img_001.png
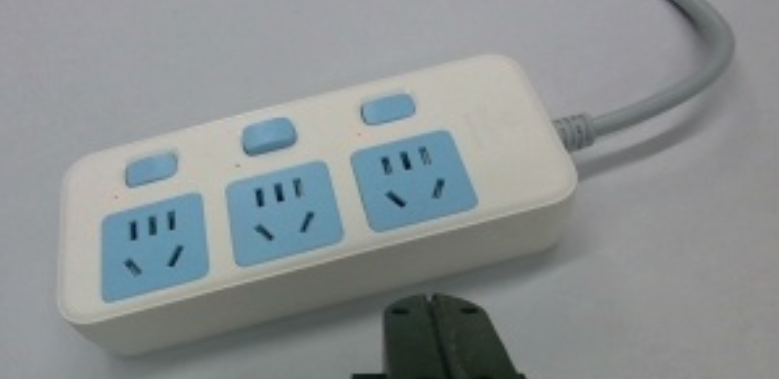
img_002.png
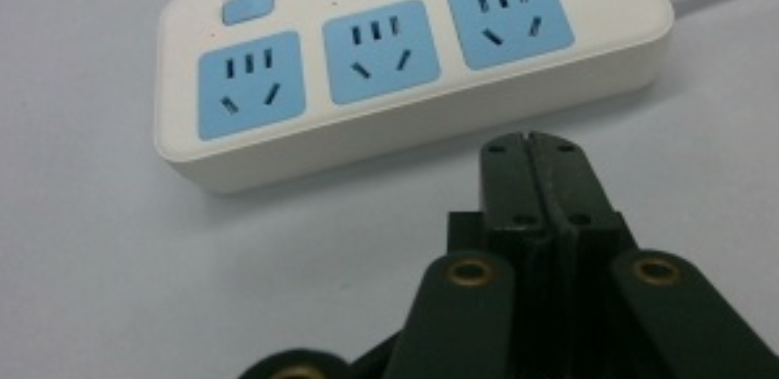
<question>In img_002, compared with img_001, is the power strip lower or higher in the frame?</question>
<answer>higher</answer>
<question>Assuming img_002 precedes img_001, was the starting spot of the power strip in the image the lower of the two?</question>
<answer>no</answer>
